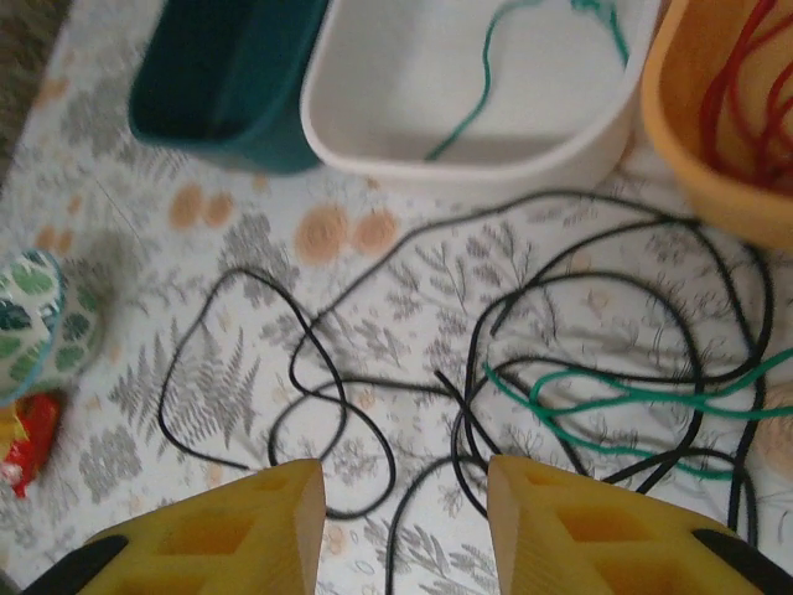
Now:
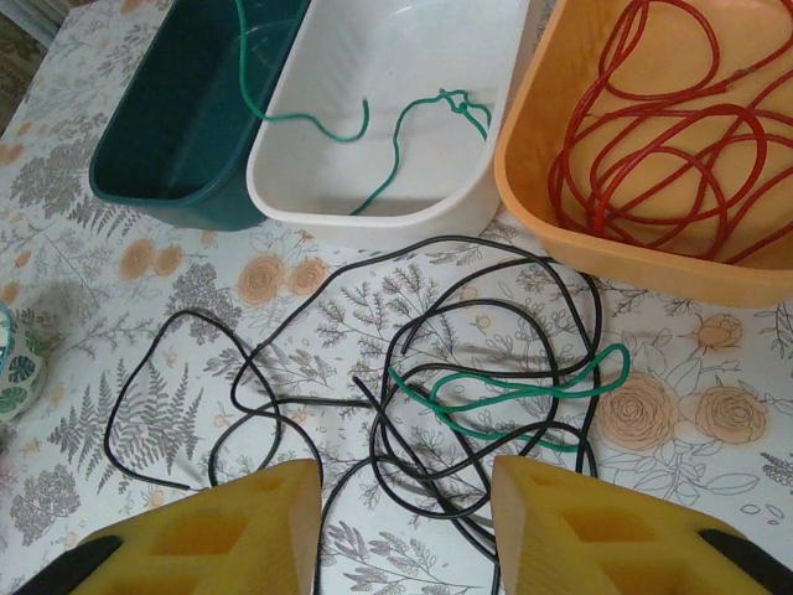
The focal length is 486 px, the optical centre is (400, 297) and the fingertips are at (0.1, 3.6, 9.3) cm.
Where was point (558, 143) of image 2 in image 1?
[722, 53]
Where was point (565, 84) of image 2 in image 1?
out of view
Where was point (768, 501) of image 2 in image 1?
out of view
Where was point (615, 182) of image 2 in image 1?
out of view
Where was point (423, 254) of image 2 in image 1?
[519, 210]
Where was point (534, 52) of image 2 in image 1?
out of view
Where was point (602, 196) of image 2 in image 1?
[781, 133]
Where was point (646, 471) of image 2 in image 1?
out of view
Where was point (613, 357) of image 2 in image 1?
[789, 364]
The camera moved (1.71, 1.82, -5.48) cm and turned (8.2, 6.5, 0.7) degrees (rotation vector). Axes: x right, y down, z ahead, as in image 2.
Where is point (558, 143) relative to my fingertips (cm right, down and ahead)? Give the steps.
Match in image 1: (722, 53)
Lens distortion: small
Without the rotation = (722, 53) rotated by (-8.2, -6.5, -0.7) degrees = (631, 144)
Disparity in x = 631 − 558 = 73 px
Pixels from centre = 631 − 400 = 231 px
Depth = (focal length × move right − pixels from centre × move ahead) / disparity = (486 × 1.71 − 231 × (-5.48)) / 73 = (831.06 − (-1265.88)) / 73 = 2096.94 / 73 = 28.7 cm
Right of the camera = (x − centre x) × depth / focal length = (558 − 400) × 28.7 / 486 = 9.3 cm
Down from the camera = (y − centre y) × depth / focal length = (143 − 297) × 28.7 / 486 = -9.1 cm
From the fingertips = (right, down, depth) − fingertips = (9.3, -9.1, 28.7) − (0.1, 3.6, 9.3) = (9.2, -12.7, 19.4) cm
Would the fingertips close on that exact spot? no
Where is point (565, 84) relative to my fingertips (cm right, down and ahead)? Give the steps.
Match in image 1: out of view, so can't triangulate
Estimated depth ≈ 28.1 cm
Right of the camera ≈ 9.7 cm
Down from the camera ≈ -12.4 cm
From the fingertips = (right, down, depth) − fingertips = (9.7, -12.4, 28.1) − (0.1, 3.6, 9.3) = (9.6, -16.0, 18.8) cm
Would the fingertips close on that exact spot? no
